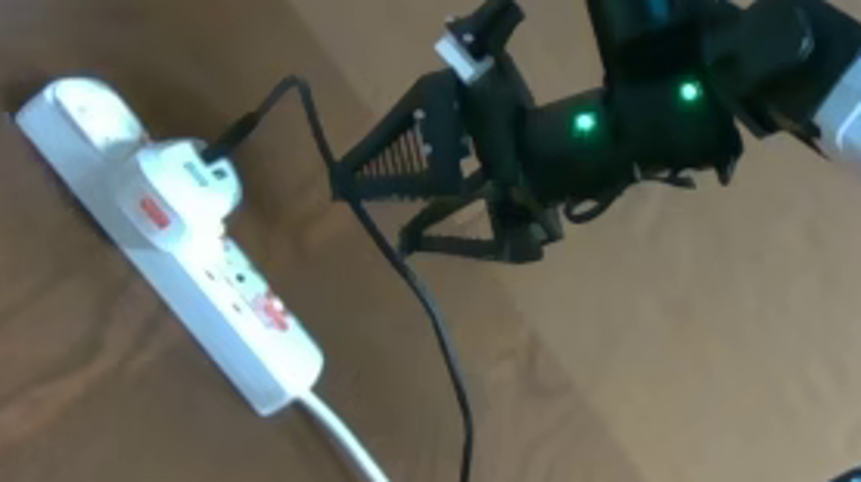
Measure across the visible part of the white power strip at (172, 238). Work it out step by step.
True span ≈ 20.5 cm
Edge pixels: (50, 88), (301, 396)
Apparent span = √((301 − 50)² + (396 − 88)²) = 397 px
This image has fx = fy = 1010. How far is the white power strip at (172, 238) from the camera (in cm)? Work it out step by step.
Distance = focal length × true span / apparent span = 1010 × 20.5 / 397 = 52.2 cm
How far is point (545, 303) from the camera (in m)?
0.990
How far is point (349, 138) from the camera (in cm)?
87.2
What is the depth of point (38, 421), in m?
0.428
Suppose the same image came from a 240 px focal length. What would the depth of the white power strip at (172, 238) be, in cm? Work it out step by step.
Distance = focal length × true span / apparent span = 240 × 20.5 / 397 = 12.4 cm
